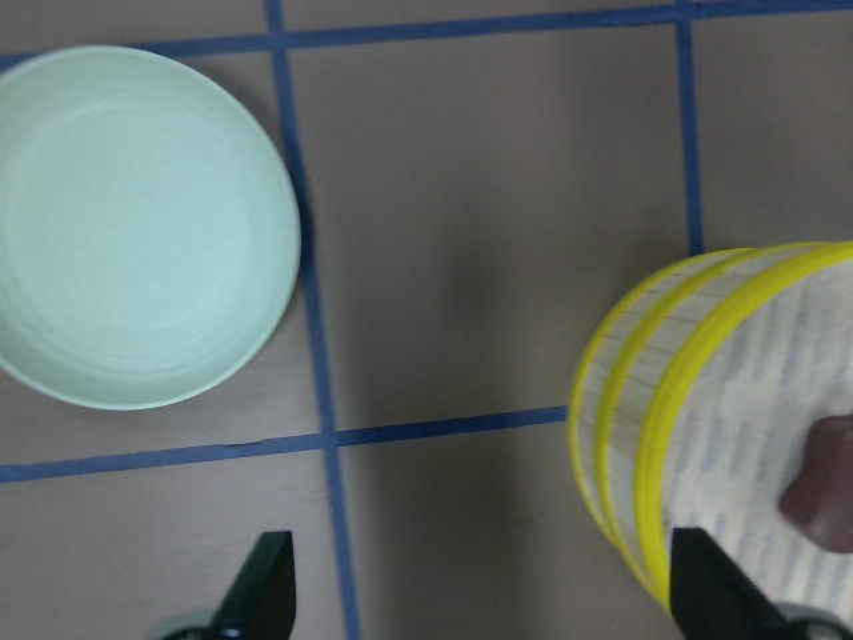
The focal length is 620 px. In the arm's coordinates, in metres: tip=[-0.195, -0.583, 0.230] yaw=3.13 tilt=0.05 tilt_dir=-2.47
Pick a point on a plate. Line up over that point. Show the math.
Plate: pixel (149, 216)
Where the gripper would land: (436, 386)
Offset right in the image ≈ -0.170 m
Offset up in the image ≈ 0.107 m
Image right, in the arm's axes = (cos(yaw), sin(yaw)) = (cos(3.13), sin(3.13)) = (-1.000, 0.012)
Image up, in the arm's axes = (-sin(yaw), cos(yaw)) = (-0.012, -1.000)
Move = offset right * image right + offset up * image up = -0.170 * (-1.000, 0.012) + 0.107 * (-0.012, -1.000) = (0.169, -0.109) m
New position = tip + move = (-0.195, -0.583) + (0.169, -0.109) = (-0.026, -0.692) m
Distance to move = sqrt(0.169^2 + (-0.109)^2) = 0.201 m
Already lined up (within 0.02 m)? 0.201 >= 0.02, so no
